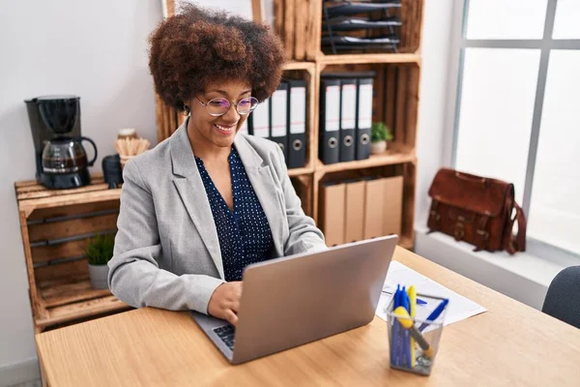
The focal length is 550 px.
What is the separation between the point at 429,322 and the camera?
1.05 meters

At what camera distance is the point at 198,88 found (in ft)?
4.76

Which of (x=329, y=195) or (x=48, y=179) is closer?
(x=48, y=179)

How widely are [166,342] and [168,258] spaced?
12.7 inches

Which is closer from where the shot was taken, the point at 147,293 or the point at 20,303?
the point at 147,293

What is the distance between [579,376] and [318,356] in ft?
1.66

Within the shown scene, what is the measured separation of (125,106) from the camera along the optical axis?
2.30 metres

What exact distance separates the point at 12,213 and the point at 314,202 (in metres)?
1.27

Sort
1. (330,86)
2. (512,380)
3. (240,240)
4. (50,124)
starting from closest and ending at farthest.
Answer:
(512,380) → (240,240) → (50,124) → (330,86)

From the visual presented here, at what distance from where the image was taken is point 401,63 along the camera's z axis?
8.99ft

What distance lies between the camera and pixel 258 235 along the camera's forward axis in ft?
5.16

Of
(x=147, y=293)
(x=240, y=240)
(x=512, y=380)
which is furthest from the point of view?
(x=240, y=240)

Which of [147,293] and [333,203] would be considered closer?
[147,293]

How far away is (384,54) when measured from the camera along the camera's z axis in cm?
254

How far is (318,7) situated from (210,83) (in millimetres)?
1042

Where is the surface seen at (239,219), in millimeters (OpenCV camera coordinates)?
(-144, 73, 1550)

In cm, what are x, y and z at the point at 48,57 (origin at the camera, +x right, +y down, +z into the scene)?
(-94, -53, 213)

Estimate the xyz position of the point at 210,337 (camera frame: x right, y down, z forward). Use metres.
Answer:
(-0.17, 0.31, 1.17)

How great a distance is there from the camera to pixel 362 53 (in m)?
2.63

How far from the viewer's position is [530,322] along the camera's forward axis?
1.26m

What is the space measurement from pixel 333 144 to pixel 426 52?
78cm

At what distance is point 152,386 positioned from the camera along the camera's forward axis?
1015 mm

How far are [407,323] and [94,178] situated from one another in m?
1.61
